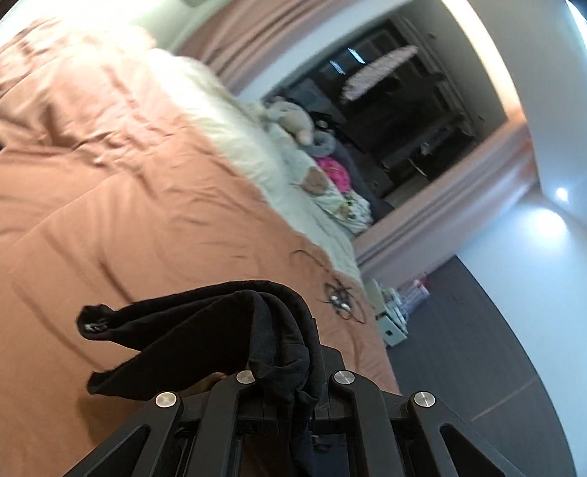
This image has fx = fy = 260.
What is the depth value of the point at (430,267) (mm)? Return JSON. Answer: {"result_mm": 1973}
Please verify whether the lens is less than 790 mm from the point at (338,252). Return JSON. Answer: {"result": false}
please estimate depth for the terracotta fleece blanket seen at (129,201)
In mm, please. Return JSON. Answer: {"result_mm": 435}
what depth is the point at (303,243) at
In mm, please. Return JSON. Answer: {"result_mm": 1011}
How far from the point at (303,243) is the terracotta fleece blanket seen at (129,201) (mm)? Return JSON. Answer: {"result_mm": 685}
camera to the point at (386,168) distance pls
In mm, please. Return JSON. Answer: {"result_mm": 1929}
